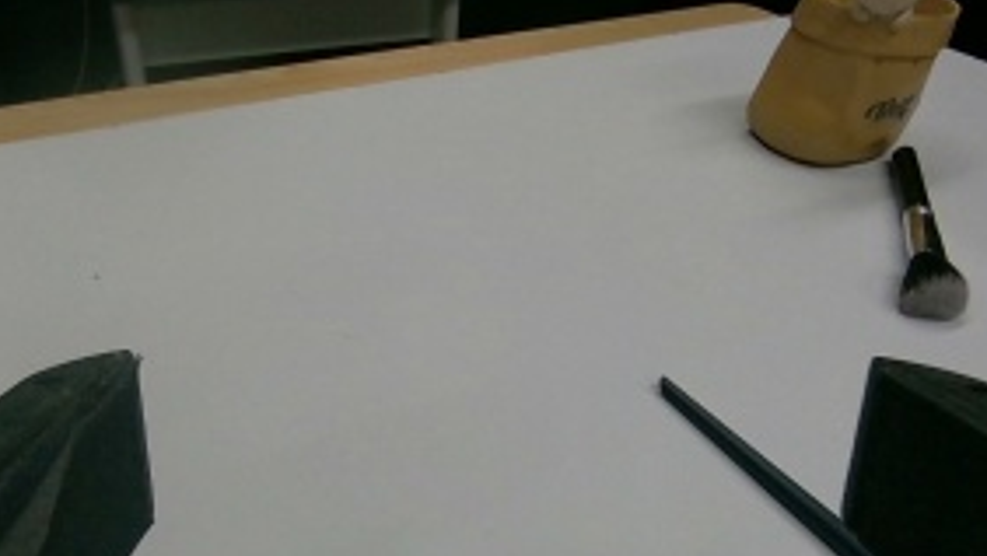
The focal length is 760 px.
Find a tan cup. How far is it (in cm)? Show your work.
Pixel: (834, 103)
Edges: (786, 36), (914, 100)
Size in pixels = sqrt((914 - 786)^2 + (100 - 36)^2) = 143 px
Physical size: about 7.3 cm
Distance from the camera = focal length * physical size / size in pixels = 760 * 7.3 / 143 = 38.8 cm
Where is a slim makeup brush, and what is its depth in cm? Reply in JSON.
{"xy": [936, 288], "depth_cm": 30.2}
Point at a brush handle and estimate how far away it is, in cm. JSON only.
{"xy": [922, 229], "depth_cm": 34.0}
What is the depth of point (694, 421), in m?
0.255
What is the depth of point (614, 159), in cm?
40.3
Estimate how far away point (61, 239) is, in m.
0.315
